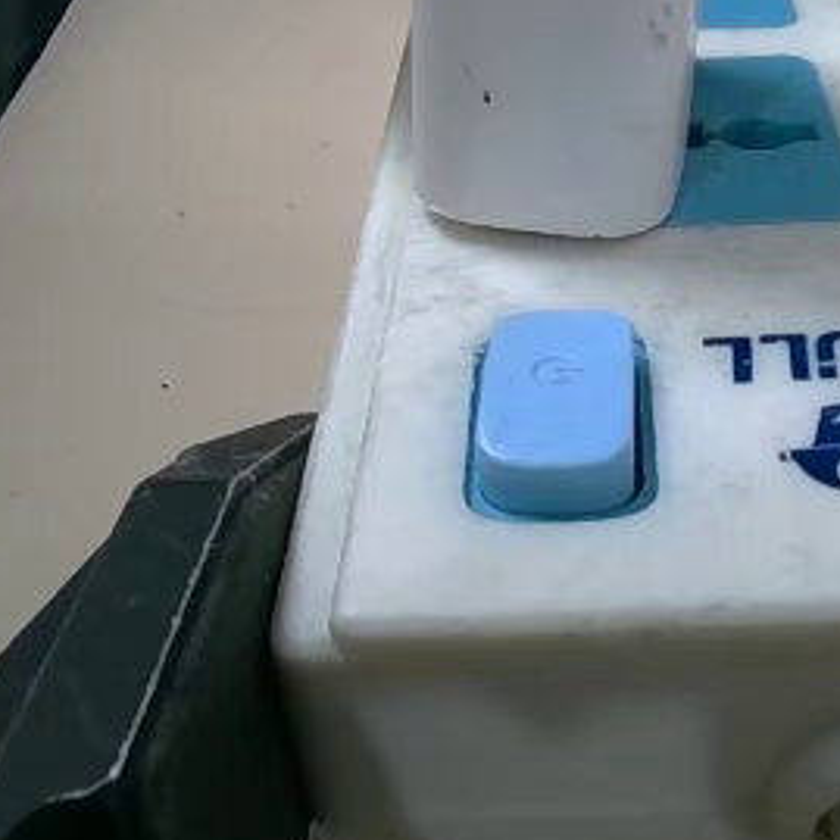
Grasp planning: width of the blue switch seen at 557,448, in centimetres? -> 1.0cm
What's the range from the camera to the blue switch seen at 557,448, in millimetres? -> 77mm
